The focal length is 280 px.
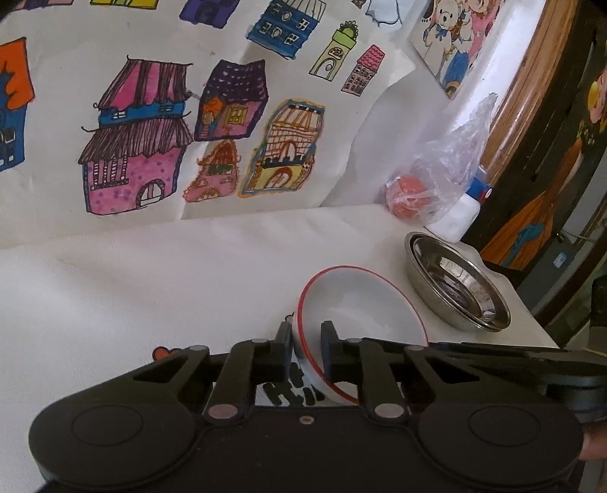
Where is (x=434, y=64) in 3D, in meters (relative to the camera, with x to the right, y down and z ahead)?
(0.183, -0.281, 0.300)

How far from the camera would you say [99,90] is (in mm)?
106

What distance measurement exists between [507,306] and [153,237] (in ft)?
1.290

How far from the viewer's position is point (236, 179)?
0.234m

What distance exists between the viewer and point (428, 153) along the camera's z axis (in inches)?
15.80

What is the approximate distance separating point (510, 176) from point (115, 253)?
84.9 cm

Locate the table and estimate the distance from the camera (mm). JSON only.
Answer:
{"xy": [151, 272], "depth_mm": 164}

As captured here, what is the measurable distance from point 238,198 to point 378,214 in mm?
249

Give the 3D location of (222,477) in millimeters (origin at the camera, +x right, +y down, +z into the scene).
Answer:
(-15, 40, 40)

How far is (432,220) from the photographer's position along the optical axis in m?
0.463

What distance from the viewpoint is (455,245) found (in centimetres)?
49.6

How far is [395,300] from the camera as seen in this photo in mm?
174

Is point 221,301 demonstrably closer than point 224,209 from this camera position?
Yes

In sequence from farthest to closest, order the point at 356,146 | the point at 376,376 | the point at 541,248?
the point at 541,248
the point at 356,146
the point at 376,376

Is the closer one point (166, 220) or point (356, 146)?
point (166, 220)

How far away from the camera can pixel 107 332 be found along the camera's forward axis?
4.70 inches

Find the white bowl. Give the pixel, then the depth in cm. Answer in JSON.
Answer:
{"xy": [361, 300], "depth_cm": 17.7}

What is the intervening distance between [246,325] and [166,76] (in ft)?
0.541

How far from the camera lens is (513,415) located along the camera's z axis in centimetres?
4.6
